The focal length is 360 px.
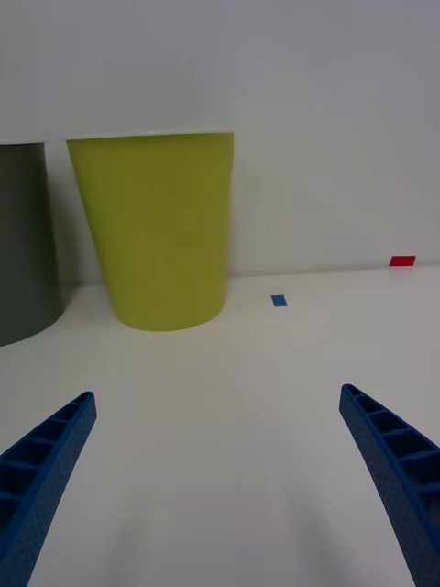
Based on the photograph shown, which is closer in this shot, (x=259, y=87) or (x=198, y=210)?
(x=198, y=210)

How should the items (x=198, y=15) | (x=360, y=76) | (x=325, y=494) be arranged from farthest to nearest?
(x=360, y=76) > (x=198, y=15) > (x=325, y=494)

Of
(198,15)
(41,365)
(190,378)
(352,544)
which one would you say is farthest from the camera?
(198,15)

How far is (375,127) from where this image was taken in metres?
0.534

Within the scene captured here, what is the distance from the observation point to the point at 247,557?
208mm

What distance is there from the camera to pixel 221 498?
0.243 m

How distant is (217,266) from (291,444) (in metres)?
0.247

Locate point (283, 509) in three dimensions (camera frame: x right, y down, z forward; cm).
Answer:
(4.3, 14.1, 23.4)

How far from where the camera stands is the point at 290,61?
49.0cm

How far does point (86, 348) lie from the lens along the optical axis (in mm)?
425

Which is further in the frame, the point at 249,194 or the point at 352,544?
the point at 249,194

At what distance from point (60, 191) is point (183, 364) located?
13.67 inches

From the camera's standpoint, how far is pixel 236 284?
58.8 cm

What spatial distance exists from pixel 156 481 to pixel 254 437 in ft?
0.274

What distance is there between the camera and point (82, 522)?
0.758ft

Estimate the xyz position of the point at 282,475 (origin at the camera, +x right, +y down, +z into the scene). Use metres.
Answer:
(0.046, 0.131, 0.258)

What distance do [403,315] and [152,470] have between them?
37.0cm

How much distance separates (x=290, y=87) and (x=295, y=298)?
300mm

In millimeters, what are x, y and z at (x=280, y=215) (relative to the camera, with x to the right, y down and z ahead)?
(101, -128, 587)

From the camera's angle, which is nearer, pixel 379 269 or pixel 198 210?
pixel 198 210

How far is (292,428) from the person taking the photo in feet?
0.978

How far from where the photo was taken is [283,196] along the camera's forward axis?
57.3cm

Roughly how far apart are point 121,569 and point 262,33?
0.584 m
